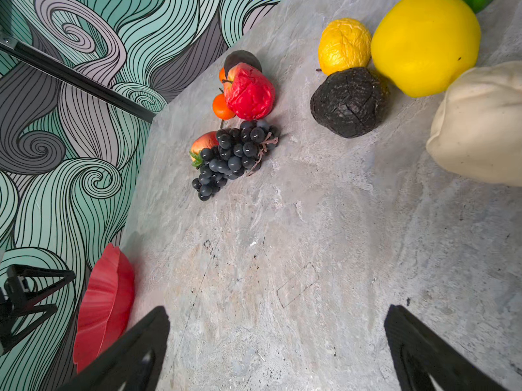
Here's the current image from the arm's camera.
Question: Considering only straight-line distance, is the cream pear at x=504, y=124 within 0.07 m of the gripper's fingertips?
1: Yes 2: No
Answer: 2

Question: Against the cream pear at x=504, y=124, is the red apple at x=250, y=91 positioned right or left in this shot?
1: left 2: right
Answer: 1

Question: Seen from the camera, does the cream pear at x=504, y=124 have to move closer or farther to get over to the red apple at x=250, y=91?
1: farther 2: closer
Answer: 1

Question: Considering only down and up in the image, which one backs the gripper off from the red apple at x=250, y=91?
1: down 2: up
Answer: 1

